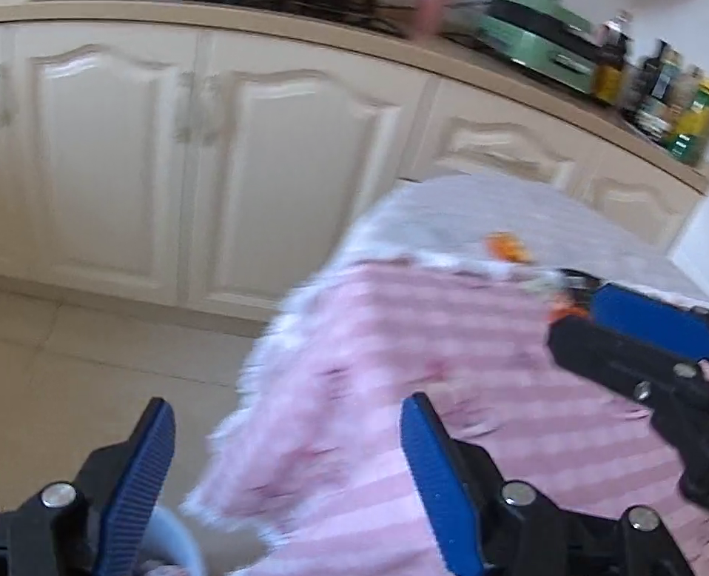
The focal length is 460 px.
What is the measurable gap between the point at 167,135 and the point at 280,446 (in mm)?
694

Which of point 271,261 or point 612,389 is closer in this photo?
point 612,389

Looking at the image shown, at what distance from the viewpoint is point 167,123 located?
0.770 m

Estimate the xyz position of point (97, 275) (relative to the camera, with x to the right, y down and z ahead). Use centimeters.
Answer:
(-62.8, -3.1, 99.1)

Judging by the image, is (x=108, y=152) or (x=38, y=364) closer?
(x=108, y=152)

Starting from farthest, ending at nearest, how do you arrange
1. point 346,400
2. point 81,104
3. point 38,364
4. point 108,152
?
point 38,364 → point 108,152 → point 81,104 → point 346,400

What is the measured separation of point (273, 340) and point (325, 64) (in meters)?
0.549

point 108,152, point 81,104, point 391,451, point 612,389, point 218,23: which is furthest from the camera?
point 108,152

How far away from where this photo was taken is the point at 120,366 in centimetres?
98.7

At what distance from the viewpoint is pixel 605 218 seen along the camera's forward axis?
1.855ft

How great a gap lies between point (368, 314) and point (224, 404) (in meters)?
0.827

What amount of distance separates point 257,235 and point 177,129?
28.7 cm

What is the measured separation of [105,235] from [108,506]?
3.308 feet

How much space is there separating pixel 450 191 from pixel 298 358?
24.9 cm

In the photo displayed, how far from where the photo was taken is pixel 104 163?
806mm

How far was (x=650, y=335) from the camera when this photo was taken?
15.6 cm

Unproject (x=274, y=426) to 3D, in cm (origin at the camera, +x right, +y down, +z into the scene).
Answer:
(-5.6, 10.1, 31.8)

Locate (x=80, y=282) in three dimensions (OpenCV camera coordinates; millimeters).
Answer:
(-688, -15, 1002)

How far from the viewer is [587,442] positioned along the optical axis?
0.796ft

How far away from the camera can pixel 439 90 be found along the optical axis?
2.538 feet

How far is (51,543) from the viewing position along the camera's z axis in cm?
5.5

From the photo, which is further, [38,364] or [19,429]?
[38,364]

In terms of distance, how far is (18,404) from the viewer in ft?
2.652
